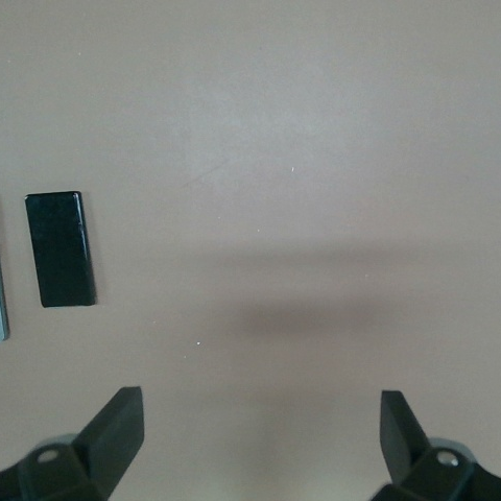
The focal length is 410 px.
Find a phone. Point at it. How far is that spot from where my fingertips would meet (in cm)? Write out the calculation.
Where the fingertips would meet: pixel (266, 399), depth ≈ 16.4 cm
Phone: pixel (56, 221), depth ≈ 53.9 cm
Forward = object depth - fingertip depth = 53.9 - 16.4 = 37.5 cm
Right of the fingertips ≈ -30.6 cm
Down from the fingertips ≈ -10.0 cm
Distance = sqrt(forward^2 + right^2 + down^2) = sqrt(37.5^2 + (-30.6)^2 + (-10.0)^2) = 49.4 cm
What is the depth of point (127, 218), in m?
0.545
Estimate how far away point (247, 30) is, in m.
0.507
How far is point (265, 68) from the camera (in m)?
0.515
